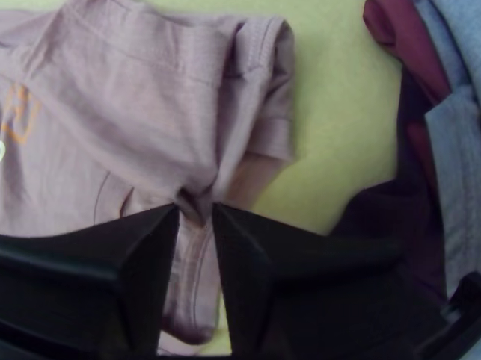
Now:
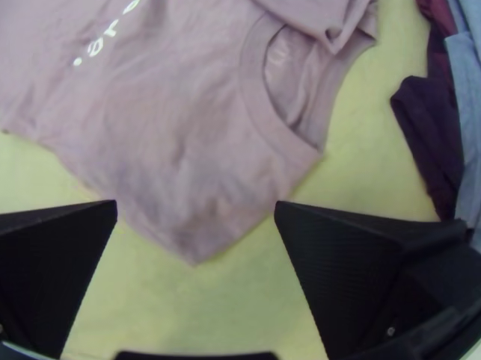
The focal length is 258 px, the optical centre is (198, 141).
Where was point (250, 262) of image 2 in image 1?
out of view
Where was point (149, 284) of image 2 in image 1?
out of view
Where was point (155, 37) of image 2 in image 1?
[21, 215]
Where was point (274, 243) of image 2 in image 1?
out of view
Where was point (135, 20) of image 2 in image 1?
[4, 193]
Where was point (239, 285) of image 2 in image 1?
out of view
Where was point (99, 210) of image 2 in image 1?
on the gripper
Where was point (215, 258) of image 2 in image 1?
out of view
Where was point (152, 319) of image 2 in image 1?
out of view
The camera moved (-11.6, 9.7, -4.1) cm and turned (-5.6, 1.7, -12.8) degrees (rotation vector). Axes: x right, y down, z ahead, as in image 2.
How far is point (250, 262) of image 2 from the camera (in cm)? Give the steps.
In image 1: out of view, so can't triangulate
Depth ≈ 18.2 cm
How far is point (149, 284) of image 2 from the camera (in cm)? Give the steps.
In image 1: out of view, so can't triangulate
Depth ≈ 19.0 cm
